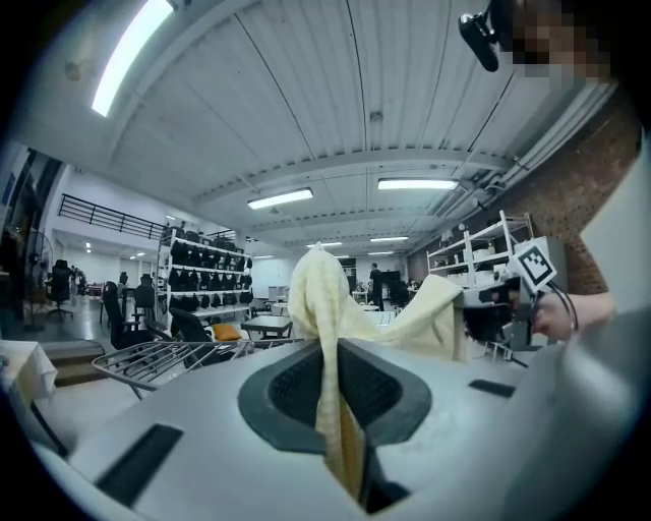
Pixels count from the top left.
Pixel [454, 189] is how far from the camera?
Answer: 2.204 m
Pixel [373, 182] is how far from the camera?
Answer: 2.535 m
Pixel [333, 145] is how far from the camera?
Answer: 1.718 m
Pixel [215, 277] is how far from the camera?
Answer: 2.629 m
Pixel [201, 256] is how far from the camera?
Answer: 2.331 m
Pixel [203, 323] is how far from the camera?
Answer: 2.476 m
